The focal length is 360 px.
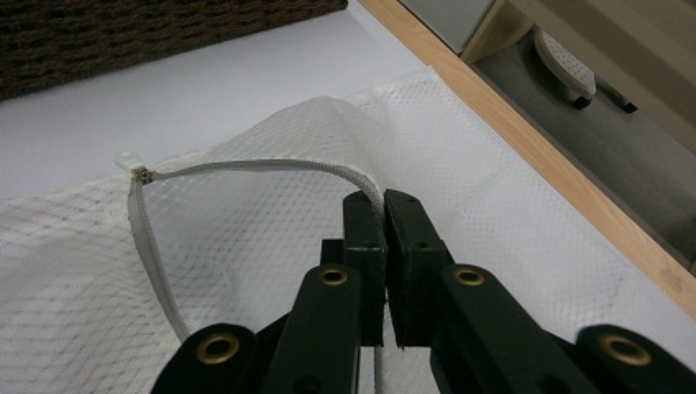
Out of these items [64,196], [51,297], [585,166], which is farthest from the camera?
[585,166]

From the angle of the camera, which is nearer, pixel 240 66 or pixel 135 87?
pixel 135 87

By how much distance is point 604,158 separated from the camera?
145.4cm

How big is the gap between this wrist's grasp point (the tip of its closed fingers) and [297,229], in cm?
13.7

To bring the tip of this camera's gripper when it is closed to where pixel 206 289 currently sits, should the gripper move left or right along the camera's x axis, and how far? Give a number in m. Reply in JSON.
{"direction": "left", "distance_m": 0.091}

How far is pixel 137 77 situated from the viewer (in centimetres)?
26.8

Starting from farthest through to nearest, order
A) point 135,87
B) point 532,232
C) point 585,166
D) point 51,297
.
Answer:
point 585,166 > point 532,232 > point 135,87 > point 51,297

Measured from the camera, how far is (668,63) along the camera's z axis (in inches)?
39.41

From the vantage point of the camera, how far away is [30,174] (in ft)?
0.695

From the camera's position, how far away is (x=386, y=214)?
0.325ft

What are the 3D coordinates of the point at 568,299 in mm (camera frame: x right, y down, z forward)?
(173, 81, 277)

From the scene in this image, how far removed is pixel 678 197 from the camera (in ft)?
4.795

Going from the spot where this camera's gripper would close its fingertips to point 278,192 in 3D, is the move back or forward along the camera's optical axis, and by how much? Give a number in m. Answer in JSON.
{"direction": "forward", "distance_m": 0.137}

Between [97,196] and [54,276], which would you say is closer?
[54,276]

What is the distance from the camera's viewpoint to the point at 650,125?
5.555 ft

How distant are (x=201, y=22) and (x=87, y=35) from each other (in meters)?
0.081

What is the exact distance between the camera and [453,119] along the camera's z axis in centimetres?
34.4

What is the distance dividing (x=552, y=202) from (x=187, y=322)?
1.017 ft

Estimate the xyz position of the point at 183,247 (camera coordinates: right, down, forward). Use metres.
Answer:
(-0.099, 0.031, 0.215)

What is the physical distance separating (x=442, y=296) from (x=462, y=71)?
1.342 feet

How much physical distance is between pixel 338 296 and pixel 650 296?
1.193ft

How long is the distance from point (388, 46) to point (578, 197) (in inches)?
10.07

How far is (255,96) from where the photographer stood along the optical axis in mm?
292

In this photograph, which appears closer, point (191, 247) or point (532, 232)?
point (191, 247)

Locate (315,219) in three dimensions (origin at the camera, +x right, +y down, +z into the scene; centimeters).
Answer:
(-2.2, 1.6, 24.9)

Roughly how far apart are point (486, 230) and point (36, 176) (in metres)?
0.311

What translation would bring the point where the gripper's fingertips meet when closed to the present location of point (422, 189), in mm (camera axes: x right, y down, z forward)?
(52, -12, 179)
